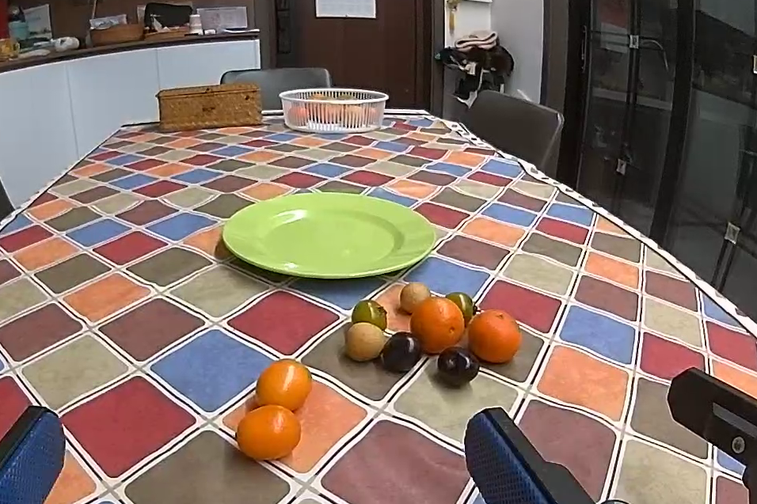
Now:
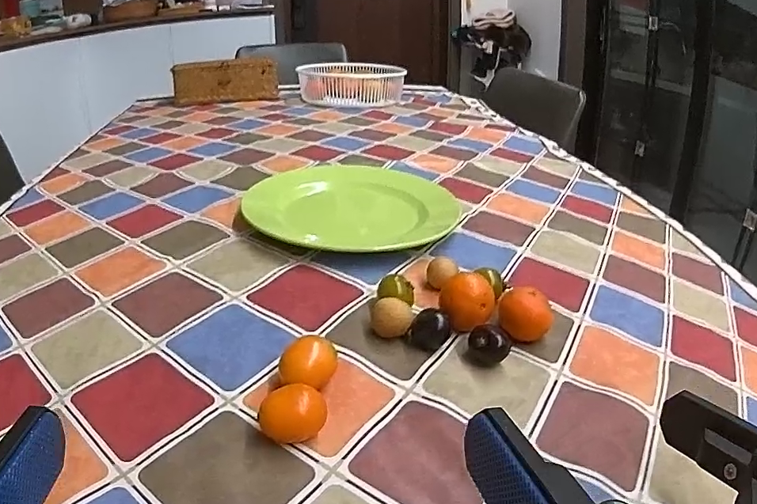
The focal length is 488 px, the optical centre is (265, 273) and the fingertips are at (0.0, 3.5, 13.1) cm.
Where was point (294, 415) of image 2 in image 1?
[270, 434]
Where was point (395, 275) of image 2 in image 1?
[369, 301]
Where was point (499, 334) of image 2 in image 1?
[467, 356]
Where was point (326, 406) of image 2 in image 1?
[300, 426]
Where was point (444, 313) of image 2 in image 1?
[415, 337]
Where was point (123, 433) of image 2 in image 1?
[110, 452]
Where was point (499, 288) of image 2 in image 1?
[469, 312]
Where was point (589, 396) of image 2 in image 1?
[556, 413]
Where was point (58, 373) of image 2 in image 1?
[47, 395]
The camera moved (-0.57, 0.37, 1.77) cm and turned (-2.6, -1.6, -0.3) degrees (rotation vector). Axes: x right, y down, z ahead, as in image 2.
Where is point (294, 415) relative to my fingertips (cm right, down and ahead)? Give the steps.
In image 1: (270, 434)
Lens distortion: too large to triangulate
Depth: about 23.6 cm
Right of the camera: about 1.5 cm
Down from the camera: about 7.1 cm
From the fingertips = (right, down, depth) - fingertips = (1.5, 7.1, 23.6) - (0.0, 3.5, 13.1) = (1.5, 3.6, 10.5) cm
Between the fingers? no
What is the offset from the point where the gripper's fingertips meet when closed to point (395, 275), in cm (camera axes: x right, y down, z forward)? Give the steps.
In image 1: (369, 301)
Lens distortion: too large to triangulate
Depth: about 33.9 cm
Right of the camera: about 9.3 cm
Down from the camera: about 0.2 cm
From the fingertips = (right, down, depth) - fingertips = (9.3, 0.2, 33.9) - (0.0, 3.5, 13.1) = (9.3, -3.3, 20.8) cm
Between the fingers? no
